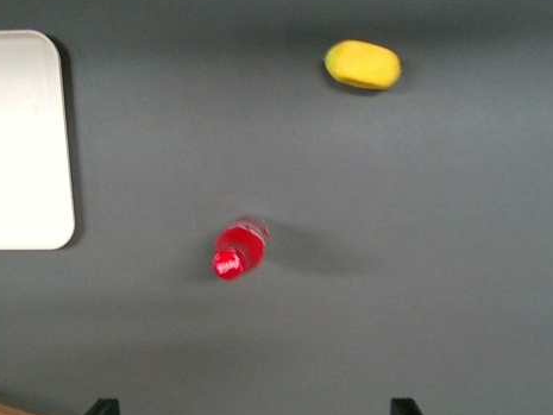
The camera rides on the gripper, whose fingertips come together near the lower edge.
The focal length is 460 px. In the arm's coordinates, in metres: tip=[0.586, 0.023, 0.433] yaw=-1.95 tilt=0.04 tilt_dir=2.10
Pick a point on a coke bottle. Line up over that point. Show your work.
Coke bottle: pixel (240, 249)
Spot straight below the gripper: (282, 235)
Offset right in the picture ≈ -0.034 m
Offset up in the picture ≈ 0.010 m (measured parallel to the ground, though from here the point appears below the landing spot)
Picture right, in the arm's axes = (cos(yaw), sin(yaw)) = (cos(-1.95), sin(-1.95)) = (-0.370, -0.929)
Picture up, in the arm's axes = (-sin(yaw), cos(yaw)) = (0.929, -0.370)
Move = offset right × picture right + offset up × picture up = -0.034 × (-0.370, -0.929) + 0.010 × (0.929, -0.370) = (0.022, 0.028) m
Goal = tip + move = (0.586, 0.023) + (0.022, 0.028) = (0.608, 0.051) m
Distance to move = √(0.022² + 0.028²) = 0.036 m
Lined up already (within 0.02 m)? 0.036 ≥ 0.02, so no
